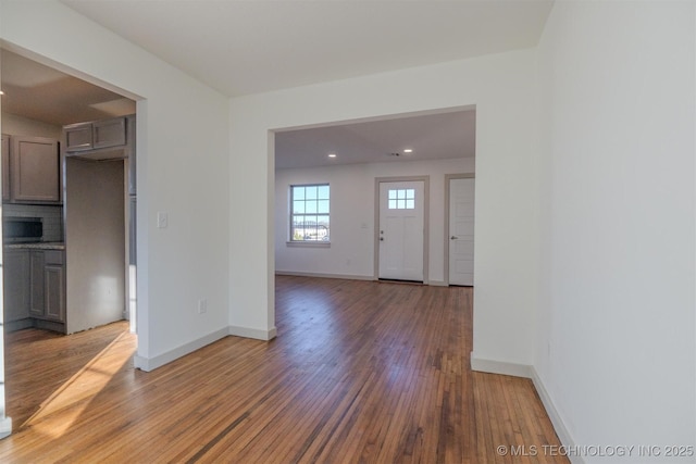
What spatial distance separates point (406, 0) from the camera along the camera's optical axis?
1856 millimetres

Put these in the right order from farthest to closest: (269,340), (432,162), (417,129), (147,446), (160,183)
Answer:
(432,162)
(417,129)
(269,340)
(160,183)
(147,446)

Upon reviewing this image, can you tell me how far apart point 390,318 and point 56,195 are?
426 cm

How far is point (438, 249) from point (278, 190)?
3.78 metres

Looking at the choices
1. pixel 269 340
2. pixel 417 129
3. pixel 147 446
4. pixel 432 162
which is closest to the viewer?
pixel 147 446

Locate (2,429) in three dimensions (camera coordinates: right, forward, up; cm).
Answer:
(-181, 168, -104)

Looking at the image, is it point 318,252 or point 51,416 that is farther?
point 318,252

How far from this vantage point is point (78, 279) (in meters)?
3.32

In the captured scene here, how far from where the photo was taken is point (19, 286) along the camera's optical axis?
3.42 metres

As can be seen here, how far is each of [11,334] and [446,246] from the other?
6076 millimetres

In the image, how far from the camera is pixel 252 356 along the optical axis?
109 inches

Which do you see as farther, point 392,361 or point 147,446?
point 392,361

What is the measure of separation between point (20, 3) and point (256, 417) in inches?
104

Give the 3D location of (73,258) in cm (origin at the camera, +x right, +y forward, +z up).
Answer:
(-281, 328, -27)

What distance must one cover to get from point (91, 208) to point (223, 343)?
2.10 meters

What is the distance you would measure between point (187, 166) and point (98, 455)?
209cm

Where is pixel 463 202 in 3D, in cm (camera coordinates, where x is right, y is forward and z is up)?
(218, 605, 55)

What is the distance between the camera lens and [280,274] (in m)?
7.37

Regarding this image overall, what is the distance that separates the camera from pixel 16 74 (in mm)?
2674

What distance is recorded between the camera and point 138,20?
2047 mm

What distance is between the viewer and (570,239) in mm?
1612

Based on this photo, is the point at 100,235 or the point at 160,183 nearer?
the point at 160,183

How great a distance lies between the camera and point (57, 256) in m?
3.29
